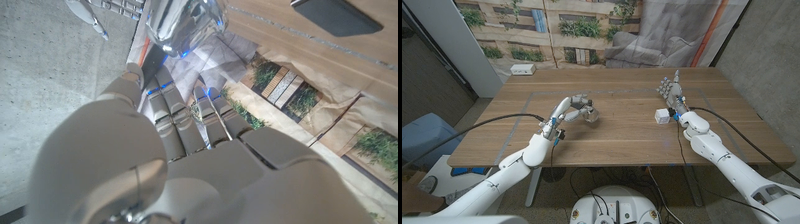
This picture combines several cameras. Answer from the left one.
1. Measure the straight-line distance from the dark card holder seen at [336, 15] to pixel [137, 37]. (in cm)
Just about 99.4 centimetres.
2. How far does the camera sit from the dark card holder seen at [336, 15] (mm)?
That's 177 millimetres.
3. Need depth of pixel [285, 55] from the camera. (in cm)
The camera is 49.5 centimetres from pixel [285, 55].
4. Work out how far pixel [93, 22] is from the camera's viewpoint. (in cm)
Maybe 38.3 centimetres.
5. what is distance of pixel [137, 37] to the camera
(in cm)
Somewhere near 91.4 centimetres.
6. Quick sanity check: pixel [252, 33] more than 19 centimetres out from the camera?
Yes
